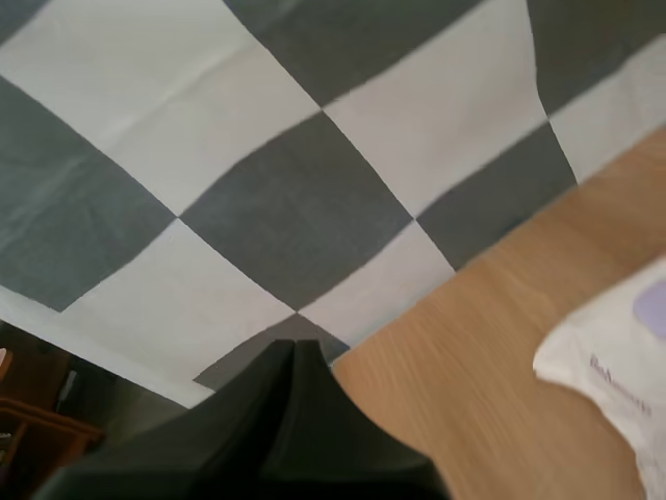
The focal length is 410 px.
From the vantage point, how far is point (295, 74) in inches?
11.13

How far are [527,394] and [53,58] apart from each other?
0.42 m

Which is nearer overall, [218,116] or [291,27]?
[291,27]

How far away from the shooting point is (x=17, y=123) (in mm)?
280

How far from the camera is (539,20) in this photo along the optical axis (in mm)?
290

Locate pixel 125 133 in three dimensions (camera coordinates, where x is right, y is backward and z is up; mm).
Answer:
(-159, -297, 85)

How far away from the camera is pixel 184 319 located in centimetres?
40.5

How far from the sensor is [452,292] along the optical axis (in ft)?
1.43

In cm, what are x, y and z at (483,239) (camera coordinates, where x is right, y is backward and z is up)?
(15.3, -43.4, 1.1)

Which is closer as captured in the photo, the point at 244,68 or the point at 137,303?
the point at 244,68

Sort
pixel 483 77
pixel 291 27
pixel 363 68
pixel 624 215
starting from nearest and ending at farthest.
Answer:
1. pixel 291 27
2. pixel 363 68
3. pixel 483 77
4. pixel 624 215

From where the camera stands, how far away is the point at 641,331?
0.24 m

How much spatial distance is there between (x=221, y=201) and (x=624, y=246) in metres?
0.35

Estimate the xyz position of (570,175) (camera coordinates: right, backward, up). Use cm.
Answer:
(23.6, -41.2, 7.5)

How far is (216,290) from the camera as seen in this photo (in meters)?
0.39

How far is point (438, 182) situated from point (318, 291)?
16.2 cm

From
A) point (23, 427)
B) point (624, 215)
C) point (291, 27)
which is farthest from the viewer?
point (23, 427)

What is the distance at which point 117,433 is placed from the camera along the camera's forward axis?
6.581 ft

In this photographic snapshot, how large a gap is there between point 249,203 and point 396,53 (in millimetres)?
170

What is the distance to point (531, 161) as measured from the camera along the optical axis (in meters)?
0.40

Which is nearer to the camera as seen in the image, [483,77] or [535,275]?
[483,77]

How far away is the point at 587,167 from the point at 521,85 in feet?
0.44

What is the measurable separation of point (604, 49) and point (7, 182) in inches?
19.15
